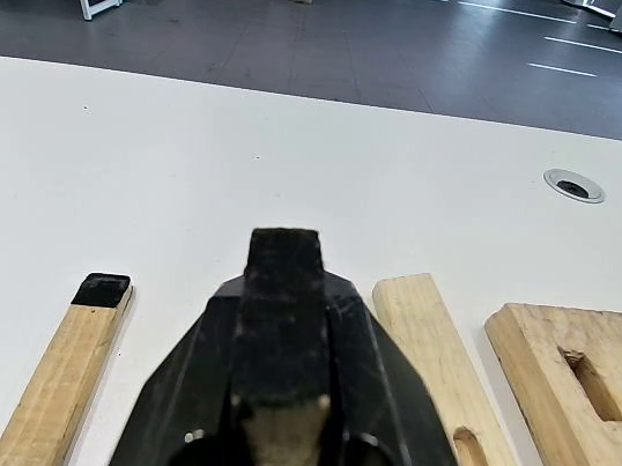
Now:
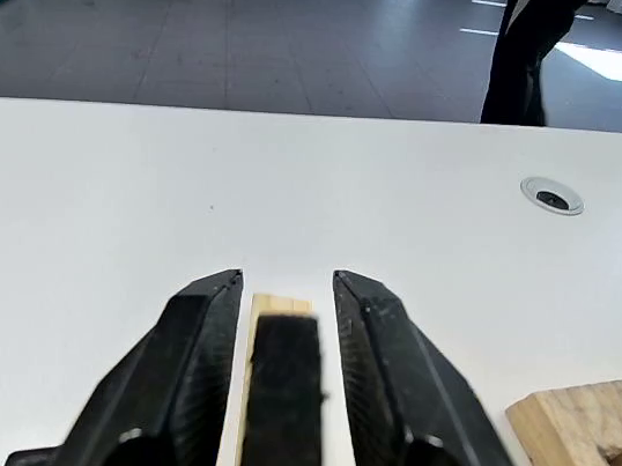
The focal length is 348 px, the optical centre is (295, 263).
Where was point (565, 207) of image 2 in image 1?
[585, 195]
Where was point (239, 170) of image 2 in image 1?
[287, 137]
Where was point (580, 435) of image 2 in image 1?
[543, 336]
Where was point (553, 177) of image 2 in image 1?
[577, 171]
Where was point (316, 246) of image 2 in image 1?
[342, 196]
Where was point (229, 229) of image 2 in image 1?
[272, 176]
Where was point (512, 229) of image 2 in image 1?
[527, 206]
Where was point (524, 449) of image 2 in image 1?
[496, 353]
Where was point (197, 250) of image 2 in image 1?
[244, 186]
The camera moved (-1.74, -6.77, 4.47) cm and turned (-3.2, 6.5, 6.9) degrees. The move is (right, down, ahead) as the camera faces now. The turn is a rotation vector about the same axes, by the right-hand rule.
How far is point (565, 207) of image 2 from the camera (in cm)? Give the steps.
Same point in image 1: (585, 195)
Lens distortion: small
With the camera's turn undone = (585, 195) rotated by (3.2, -6.5, -6.9) degrees = (517, 151)
Disparity in y = 151 - 207 = -56 px
Pixels from centre = 151 - 263 = -112 px
Depth = (focal length * move down - pixels from centre * move ahead) / disparity = (348 * (-6.77) - (-112) * 4.47) / (-56) = (-2355.96 - (-500.64)) / (-56) = -1855.32 / (-56) = 33.1 cm
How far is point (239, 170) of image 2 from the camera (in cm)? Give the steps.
Same point in image 1: (287, 137)
Lens distortion: small
With the camera's turn undone = (287, 137) rotated by (3.2, -6.5, -6.9) degrees = (230, 117)
Disparity in y = 117 - 170 = -53 px
Pixels from centre = 117 - 263 = -146 px
Depth = (focal length * move down - pixels from centre * move ahead) / disparity = (348 * (-6.77) - (-146) * 4.47) / (-53) = (-2355.96 - (-652.62)) / (-53) = -1703.34 / (-53) = 32.1 cm
